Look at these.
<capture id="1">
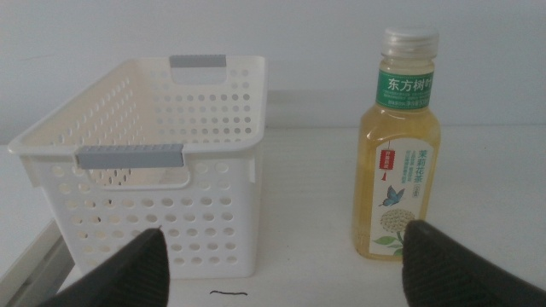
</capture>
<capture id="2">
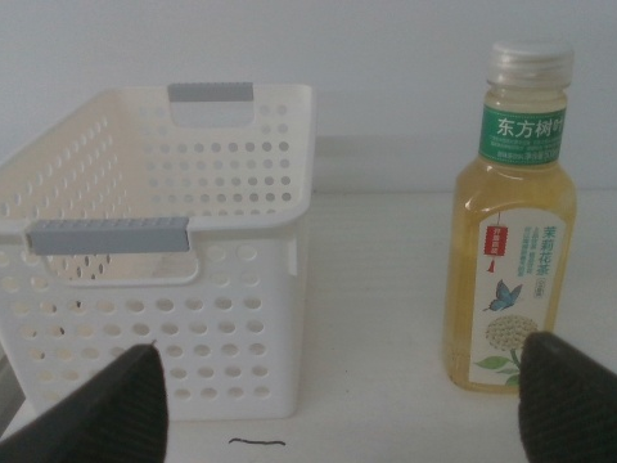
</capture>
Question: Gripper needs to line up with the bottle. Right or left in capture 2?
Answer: right

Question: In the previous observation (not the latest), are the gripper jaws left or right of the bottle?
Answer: left

